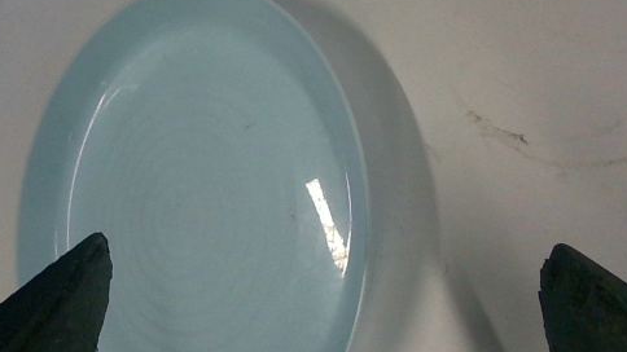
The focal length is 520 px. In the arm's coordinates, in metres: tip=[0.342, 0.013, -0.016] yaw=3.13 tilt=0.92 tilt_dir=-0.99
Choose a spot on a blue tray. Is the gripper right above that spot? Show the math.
Blue tray: pixel (197, 205)
Going straight down, the gripper lands at: (438, 251)
Gap right in the image ≈ -0.095 m
Gap up in the image ≈ 0.015 m
Image right, in the arm's axes = (cos(yaw), sin(yaw)) = (cos(3.13), sin(3.13)) = (-1.000, 0.012)
Image up, in the arm's axes = (-sin(yaw), cos(yaw)) = (-0.012, -1.000)
Move = gap right × image right + gap up × image up = -0.095 × (-1.000, 0.012) + 0.015 × (-0.012, -1.000) = (0.095, -0.016) m
New position = tip + move = (0.342, 0.013) + (0.095, -0.016) = (0.437, -0.003) m
Length of the move = √(0.095² + (-0.016)²) = 0.096 m
Lined up (within 0.02 m)? 0.096 ≥ 0.02, so no
